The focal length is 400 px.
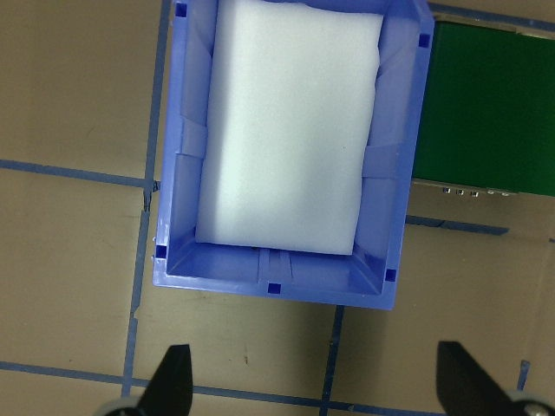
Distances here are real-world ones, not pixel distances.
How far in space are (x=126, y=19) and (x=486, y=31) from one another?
1.203 feet

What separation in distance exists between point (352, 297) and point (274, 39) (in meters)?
0.265

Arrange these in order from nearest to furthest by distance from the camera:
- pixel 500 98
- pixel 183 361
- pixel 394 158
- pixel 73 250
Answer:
pixel 183 361 < pixel 394 158 < pixel 500 98 < pixel 73 250

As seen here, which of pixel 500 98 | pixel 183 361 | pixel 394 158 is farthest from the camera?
pixel 500 98

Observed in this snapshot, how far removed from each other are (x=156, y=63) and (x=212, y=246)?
0.210 meters

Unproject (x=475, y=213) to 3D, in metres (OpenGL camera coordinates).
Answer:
(0.224, -0.006, -0.461)

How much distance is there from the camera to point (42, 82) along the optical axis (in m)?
0.439

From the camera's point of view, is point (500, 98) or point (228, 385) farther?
point (228, 385)

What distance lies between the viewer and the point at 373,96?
16.28 inches

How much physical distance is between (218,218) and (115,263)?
0.463ft

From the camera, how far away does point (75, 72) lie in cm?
43.9

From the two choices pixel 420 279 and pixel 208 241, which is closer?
pixel 208 241

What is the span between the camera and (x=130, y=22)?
1.426ft

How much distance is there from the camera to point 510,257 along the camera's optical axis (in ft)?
1.533

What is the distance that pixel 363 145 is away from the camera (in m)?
0.418

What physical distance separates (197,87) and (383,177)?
183 millimetres

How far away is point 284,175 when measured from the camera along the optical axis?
41.8cm

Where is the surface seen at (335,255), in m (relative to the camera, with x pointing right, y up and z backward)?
(0.060, -0.052, -0.445)

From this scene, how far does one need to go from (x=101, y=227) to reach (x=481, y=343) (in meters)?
0.465

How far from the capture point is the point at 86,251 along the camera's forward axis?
458 mm

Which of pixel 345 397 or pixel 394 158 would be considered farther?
pixel 345 397

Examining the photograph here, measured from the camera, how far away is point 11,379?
47.0 centimetres

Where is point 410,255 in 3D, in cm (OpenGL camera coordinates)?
(15.0, -5.4, -46.5)
